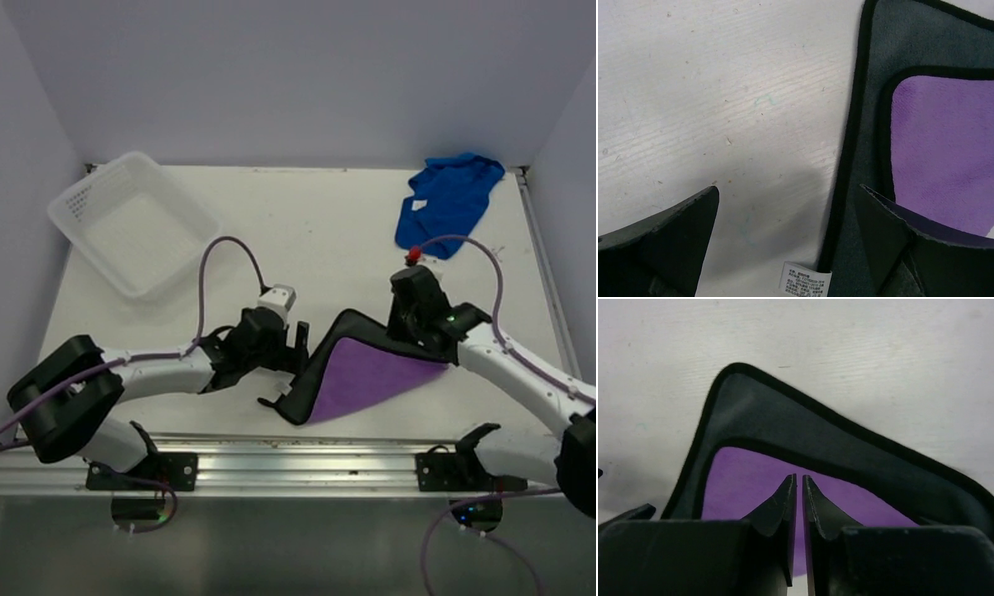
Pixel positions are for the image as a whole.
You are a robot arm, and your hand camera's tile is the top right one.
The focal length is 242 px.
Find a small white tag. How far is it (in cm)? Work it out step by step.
Position in the image: (802, 278)
Opposite edges: (781, 276), (829, 288)
Span in the image = √((829 − 781)² + (288 − 276)²) = 49 px
True span ≈ 3.8 cm
Distance = focal length × true span / span in the image = 242 × 3.8 / 49 = 18.8 cm
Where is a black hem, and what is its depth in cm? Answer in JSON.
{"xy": [841, 186], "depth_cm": 18.1}
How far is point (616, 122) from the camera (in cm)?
14.6
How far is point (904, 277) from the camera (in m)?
0.08
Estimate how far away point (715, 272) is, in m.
0.16
